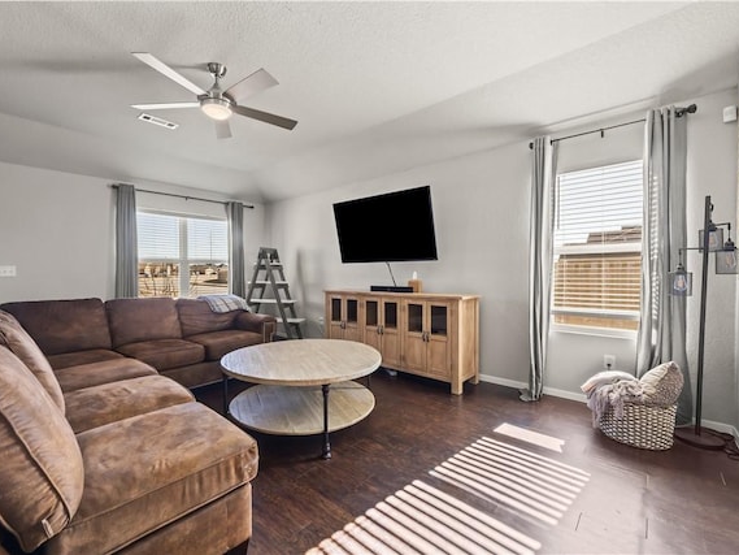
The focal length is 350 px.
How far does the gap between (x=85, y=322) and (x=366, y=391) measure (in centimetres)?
264

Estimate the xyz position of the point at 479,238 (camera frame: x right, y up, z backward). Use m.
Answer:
(1.11, 0.40, -3.58)

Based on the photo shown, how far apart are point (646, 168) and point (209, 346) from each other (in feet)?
12.7

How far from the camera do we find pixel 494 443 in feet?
7.43

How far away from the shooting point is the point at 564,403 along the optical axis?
9.77ft

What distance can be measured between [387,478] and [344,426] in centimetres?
42

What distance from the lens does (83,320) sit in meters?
3.02

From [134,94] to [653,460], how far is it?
441cm

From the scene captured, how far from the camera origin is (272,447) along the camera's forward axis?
7.08 ft

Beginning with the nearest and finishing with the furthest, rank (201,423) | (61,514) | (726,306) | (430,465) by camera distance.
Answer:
(61,514), (201,423), (430,465), (726,306)

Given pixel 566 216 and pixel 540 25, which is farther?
pixel 566 216

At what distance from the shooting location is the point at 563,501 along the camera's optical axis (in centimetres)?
172

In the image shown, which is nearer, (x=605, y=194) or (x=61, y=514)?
(x=61, y=514)

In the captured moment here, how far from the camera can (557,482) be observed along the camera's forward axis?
73.4 inches

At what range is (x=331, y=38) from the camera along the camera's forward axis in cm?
211

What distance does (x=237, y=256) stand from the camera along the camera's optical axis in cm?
533

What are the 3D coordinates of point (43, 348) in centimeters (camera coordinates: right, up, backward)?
(-275, -60, -277)

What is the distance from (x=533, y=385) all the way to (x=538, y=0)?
2.73 meters

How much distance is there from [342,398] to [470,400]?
1.15 metres

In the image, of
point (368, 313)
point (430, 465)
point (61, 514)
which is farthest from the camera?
point (368, 313)

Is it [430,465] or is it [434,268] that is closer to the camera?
[430,465]

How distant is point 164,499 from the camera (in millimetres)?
1110

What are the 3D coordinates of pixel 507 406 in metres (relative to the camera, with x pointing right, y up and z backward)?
(1.12, -1.05, -2.90)
